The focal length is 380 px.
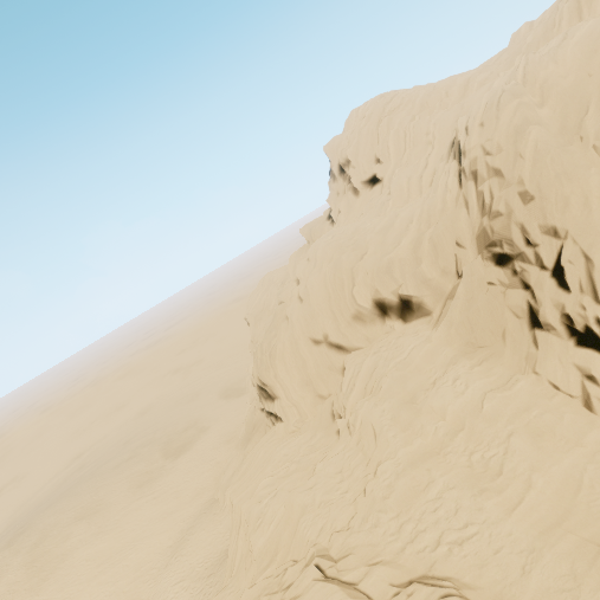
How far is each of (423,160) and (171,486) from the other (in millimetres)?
42866

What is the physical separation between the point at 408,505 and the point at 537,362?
873 cm

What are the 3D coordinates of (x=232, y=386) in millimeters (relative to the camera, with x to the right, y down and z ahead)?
(-12558, 16451, 70996)

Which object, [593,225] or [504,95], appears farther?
[504,95]

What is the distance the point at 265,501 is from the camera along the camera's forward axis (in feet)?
56.7

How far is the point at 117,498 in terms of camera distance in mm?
44537

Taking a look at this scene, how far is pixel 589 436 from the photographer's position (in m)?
13.1

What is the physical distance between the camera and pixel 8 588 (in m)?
35.2

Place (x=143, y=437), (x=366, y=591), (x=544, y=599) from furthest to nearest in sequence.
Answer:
(x=143, y=437) → (x=366, y=591) → (x=544, y=599)

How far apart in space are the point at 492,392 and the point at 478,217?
342 inches

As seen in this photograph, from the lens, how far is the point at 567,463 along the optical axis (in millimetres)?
12235

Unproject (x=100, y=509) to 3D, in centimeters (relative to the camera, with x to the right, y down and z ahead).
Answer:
(-2306, 2435, 4347)

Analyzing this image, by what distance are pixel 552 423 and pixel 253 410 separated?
30436mm

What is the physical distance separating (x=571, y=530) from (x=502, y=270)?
38.1 ft

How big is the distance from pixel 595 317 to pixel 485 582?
10209 millimetres

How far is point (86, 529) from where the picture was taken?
40.3m

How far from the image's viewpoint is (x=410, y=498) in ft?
41.8

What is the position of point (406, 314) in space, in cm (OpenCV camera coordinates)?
(632, 89, 2207)

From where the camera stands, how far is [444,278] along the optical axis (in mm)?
20431

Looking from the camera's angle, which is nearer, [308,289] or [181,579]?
[308,289]

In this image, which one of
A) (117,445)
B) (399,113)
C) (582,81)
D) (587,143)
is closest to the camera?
(587,143)

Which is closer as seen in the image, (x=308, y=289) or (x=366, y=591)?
(x=366, y=591)

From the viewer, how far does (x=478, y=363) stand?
57.5 ft
